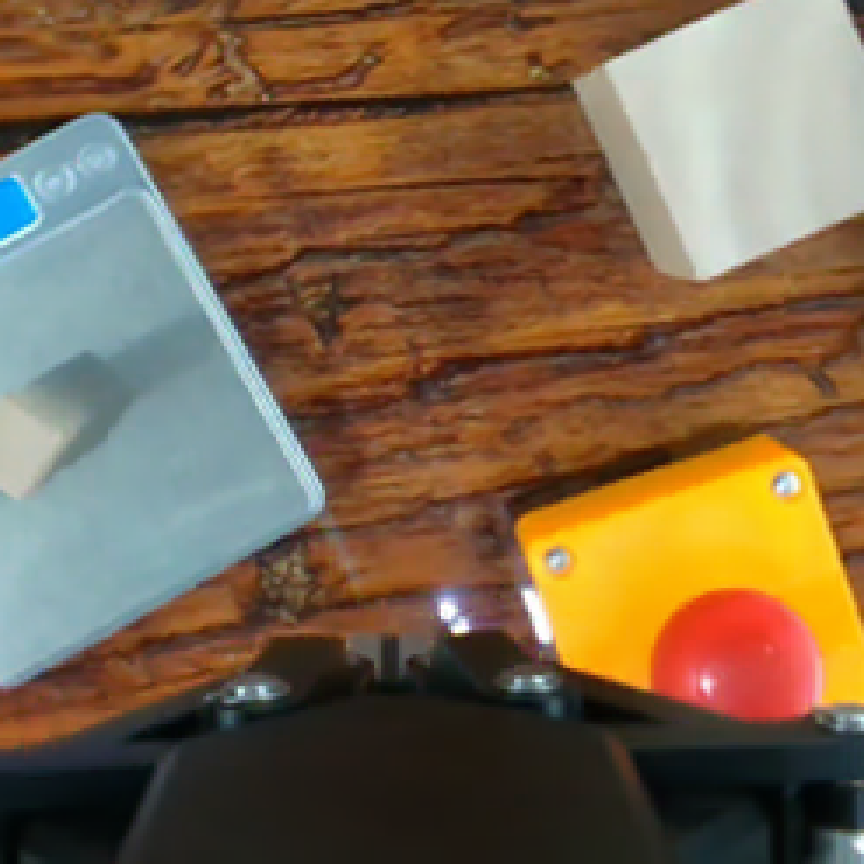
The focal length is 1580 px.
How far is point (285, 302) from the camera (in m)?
0.419
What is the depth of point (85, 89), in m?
0.416
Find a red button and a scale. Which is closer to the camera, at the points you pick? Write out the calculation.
Red button: at (732, 652), depth ≈ 34.1 cm
Scale: at (19, 299), depth ≈ 40.7 cm
Compare the depths: 34.1 < 40.7
Closer: red button
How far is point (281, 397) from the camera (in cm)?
42.0
